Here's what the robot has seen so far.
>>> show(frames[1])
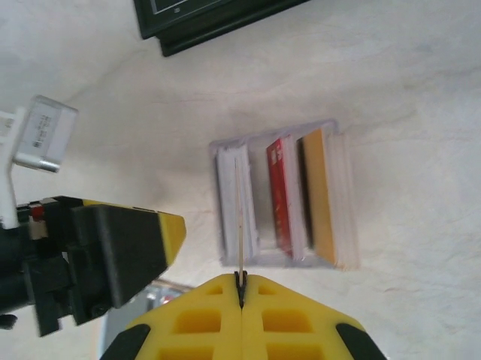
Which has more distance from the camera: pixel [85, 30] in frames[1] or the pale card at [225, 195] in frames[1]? Pixel [85, 30] in frames[1]
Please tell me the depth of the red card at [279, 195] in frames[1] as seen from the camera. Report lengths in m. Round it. Approx. 0.22 m
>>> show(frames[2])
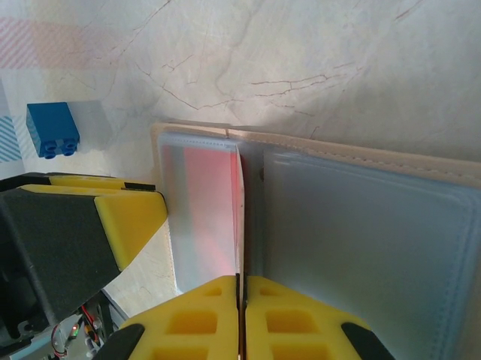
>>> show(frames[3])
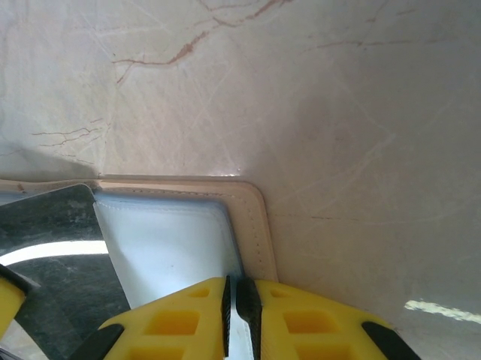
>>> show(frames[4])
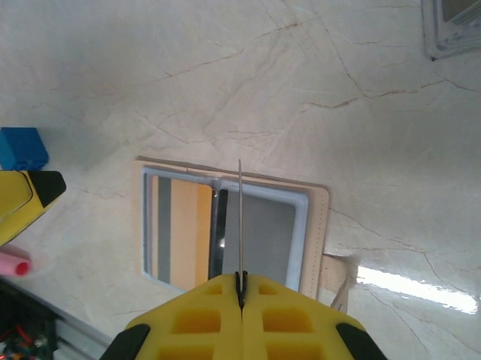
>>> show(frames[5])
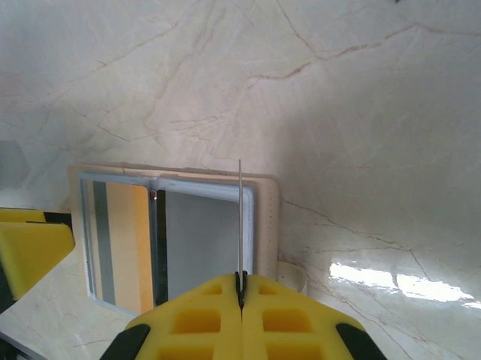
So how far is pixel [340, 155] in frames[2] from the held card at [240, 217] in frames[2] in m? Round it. Approx. 0.05 m
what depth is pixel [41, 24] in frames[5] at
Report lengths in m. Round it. Approx. 0.21 m
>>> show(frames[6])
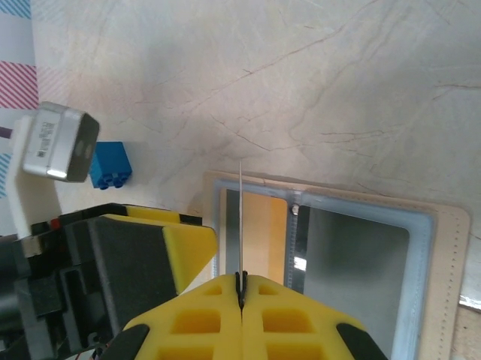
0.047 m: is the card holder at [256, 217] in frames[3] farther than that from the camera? Yes
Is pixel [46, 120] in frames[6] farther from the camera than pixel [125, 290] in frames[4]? No
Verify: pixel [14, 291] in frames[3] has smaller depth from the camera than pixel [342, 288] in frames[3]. No
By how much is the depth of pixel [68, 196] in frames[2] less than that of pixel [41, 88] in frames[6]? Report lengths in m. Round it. 0.41 m
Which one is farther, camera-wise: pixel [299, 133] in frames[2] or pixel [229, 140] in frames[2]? Pixel [229, 140] in frames[2]
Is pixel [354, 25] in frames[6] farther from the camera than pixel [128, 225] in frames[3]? Yes
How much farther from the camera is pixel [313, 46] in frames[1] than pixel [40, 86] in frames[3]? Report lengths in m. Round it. 0.17 m
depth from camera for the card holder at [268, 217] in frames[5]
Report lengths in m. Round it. Approx. 0.14 m
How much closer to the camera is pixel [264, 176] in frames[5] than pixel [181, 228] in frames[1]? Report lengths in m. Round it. 0.07 m
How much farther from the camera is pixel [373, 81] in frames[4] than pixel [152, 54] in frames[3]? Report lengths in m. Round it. 0.08 m
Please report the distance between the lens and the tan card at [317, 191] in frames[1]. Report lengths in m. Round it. Approx. 0.19 m
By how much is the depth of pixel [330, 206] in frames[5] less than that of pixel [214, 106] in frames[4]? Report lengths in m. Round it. 0.07 m
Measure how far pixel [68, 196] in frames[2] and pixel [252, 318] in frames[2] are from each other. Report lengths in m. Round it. Approx. 0.10 m
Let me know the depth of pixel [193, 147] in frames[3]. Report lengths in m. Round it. Approx. 0.08 m
